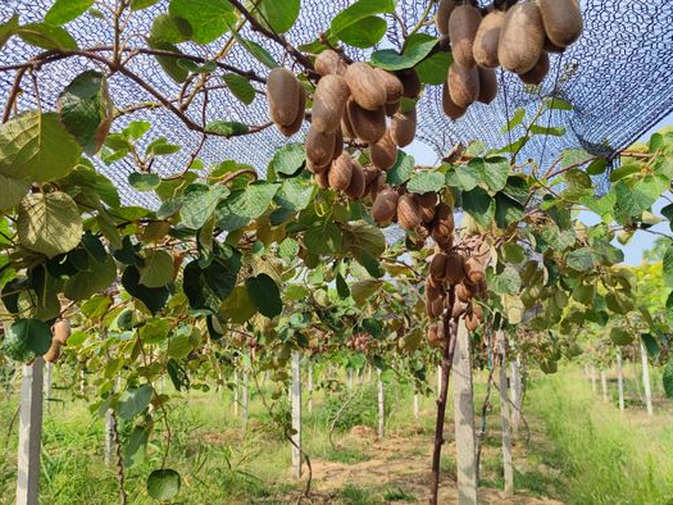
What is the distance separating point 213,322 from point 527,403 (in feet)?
34.2

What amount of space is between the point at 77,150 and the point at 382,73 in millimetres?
294

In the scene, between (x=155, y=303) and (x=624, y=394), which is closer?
(x=155, y=303)

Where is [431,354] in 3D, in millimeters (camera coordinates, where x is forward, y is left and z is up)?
(5767, -1021, -1096)

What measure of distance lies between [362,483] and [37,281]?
190 inches

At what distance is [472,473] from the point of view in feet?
5.37

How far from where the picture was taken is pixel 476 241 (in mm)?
1351

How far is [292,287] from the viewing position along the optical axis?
1.56 m

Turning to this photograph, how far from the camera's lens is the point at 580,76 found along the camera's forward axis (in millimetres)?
1521

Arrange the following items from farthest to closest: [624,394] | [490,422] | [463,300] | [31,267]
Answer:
[624,394] → [490,422] → [463,300] → [31,267]

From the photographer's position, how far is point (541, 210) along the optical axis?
1168mm

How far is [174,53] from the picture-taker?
22.9 inches

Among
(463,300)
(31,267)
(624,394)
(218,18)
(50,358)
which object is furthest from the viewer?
(624,394)

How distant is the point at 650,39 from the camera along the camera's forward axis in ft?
4.40

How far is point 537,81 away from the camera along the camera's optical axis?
0.41 metres

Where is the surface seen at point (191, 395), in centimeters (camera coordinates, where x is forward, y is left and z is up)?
(1099, 296, -292)

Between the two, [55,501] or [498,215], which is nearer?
[498,215]

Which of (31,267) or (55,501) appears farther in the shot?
(55,501)

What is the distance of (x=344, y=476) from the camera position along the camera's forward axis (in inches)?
208

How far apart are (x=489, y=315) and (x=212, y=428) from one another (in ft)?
20.1

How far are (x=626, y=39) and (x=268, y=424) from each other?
693 centimetres

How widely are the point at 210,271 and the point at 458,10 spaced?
1.86ft

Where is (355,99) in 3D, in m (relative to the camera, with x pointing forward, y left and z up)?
(0.47, -0.02, 0.13)
